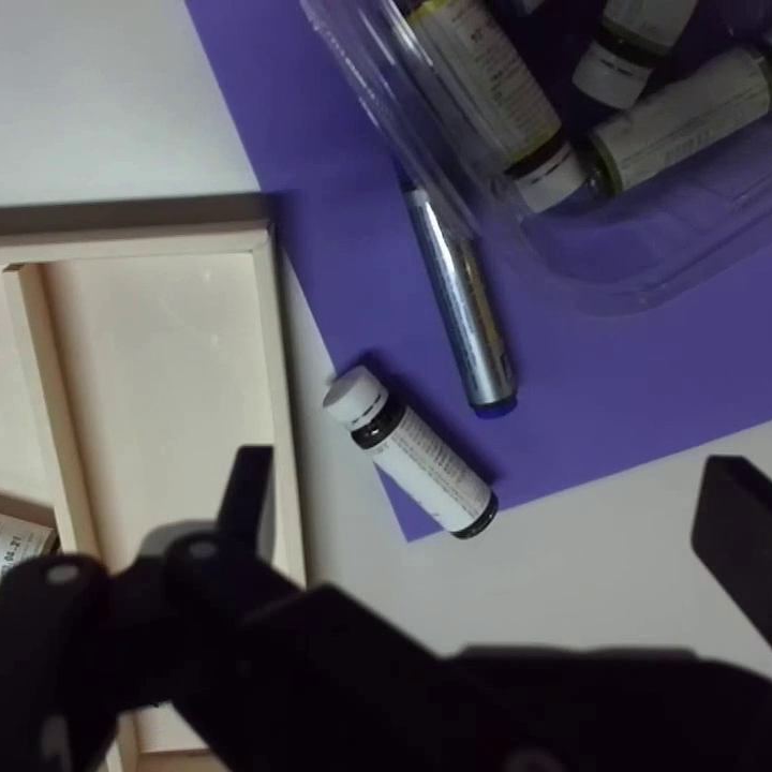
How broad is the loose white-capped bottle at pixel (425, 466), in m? roughly 0.024 meters
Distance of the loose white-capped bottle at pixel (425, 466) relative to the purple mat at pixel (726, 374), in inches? roughly 4.9 inches
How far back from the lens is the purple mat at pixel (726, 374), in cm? roughly 30.7 centimeters
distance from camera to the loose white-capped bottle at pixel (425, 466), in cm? roughly 29.1 centimeters
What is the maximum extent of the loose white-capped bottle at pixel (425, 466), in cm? roughly 8.1 centimeters
